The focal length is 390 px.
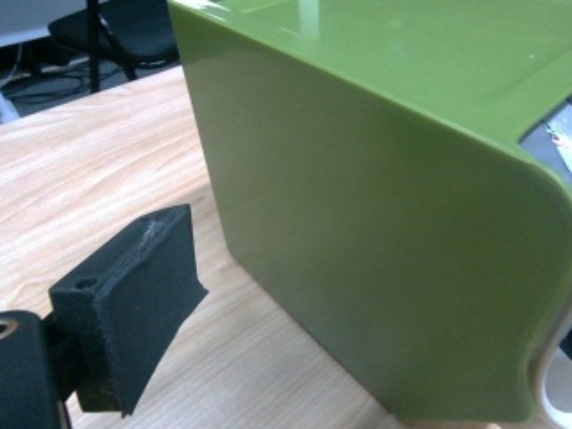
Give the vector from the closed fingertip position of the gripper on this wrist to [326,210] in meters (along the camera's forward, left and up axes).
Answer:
(0.005, 0.008, 0.008)

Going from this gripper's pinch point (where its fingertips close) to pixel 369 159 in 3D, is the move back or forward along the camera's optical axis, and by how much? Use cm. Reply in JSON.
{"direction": "back", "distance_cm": 2.1}

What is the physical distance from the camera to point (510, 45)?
0.10 meters

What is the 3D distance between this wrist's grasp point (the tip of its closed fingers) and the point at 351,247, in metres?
0.005

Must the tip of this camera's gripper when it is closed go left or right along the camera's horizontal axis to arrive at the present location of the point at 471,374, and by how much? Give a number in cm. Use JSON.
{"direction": "right", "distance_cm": 2.8}

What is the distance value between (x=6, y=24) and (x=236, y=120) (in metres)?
1.73

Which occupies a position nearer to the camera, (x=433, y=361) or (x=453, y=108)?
(x=453, y=108)

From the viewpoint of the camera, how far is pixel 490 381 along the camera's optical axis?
0.303 feet

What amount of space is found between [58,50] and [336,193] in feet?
6.77

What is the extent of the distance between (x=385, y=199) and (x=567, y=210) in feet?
0.13

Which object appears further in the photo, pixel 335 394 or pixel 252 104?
pixel 335 394

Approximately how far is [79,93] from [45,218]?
1665mm

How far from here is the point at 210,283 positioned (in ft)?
0.67

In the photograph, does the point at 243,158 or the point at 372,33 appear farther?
the point at 243,158

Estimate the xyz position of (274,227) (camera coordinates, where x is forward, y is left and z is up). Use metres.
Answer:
(0.151, 0.004, -0.005)

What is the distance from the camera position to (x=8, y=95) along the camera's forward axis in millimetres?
1686

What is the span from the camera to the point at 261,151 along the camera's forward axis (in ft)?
0.43

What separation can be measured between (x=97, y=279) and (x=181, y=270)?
0.03 meters

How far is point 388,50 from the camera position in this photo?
0.10 meters

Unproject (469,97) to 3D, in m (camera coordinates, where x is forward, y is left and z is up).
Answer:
(0.076, -0.038, 0.024)

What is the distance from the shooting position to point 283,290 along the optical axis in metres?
0.18

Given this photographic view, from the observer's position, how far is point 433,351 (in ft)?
0.35

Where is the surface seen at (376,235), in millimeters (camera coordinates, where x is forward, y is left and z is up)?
(101, -24, -5)

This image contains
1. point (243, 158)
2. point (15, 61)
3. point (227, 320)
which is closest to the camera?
point (243, 158)

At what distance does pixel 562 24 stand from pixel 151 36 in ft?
3.19

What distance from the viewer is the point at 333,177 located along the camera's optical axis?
105 millimetres

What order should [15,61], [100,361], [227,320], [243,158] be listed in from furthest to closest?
[15,61] → [227,320] → [243,158] → [100,361]
